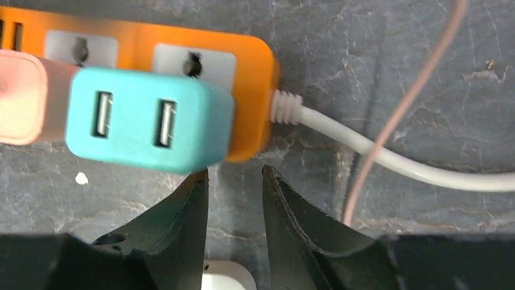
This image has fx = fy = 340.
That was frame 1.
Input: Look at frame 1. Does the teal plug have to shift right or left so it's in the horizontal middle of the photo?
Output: right
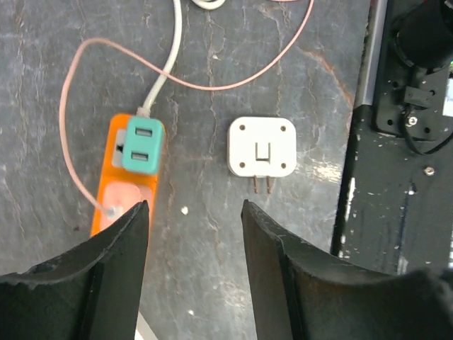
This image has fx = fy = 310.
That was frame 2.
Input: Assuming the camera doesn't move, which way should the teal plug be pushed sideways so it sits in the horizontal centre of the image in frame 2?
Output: right
